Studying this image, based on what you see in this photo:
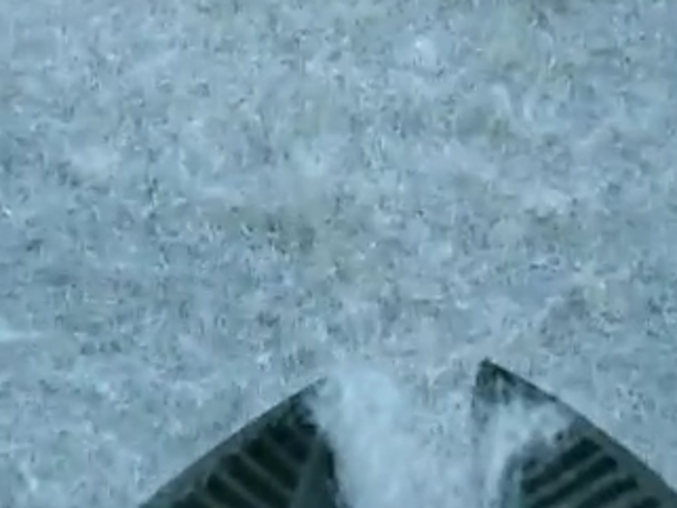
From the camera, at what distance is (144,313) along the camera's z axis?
187 mm

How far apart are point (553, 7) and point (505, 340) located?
6.7 cm

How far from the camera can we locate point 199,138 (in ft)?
0.63

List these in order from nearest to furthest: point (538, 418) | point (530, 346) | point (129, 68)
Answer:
point (538, 418), point (530, 346), point (129, 68)

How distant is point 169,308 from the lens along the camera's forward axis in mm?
187

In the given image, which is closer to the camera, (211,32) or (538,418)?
(538,418)

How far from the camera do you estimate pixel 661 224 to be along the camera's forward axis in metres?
0.18

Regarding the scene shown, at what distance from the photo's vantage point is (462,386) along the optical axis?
17.7cm

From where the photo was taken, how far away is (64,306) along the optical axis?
189 millimetres

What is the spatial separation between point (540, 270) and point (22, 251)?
0.10 meters

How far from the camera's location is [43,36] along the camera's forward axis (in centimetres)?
20.1

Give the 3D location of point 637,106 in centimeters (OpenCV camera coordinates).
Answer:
(5.8, -2.9, 18.2)

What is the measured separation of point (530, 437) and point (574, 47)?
9.7 centimetres

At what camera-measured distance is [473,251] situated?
0.18 metres

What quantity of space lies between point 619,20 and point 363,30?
0.167ft

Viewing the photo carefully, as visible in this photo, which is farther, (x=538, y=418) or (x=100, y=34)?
(x=100, y=34)

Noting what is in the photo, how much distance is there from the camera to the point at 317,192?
18.7 centimetres

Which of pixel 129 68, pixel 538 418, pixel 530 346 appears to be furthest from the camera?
pixel 129 68

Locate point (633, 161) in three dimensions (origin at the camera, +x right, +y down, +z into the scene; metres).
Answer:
(0.057, -0.018, 0.180)

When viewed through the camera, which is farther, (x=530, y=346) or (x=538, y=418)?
(x=530, y=346)

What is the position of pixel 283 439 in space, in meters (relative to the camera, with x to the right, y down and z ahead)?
(-0.007, 0.023, 0.121)

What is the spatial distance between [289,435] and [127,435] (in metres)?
0.07

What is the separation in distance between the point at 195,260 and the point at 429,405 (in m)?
0.05
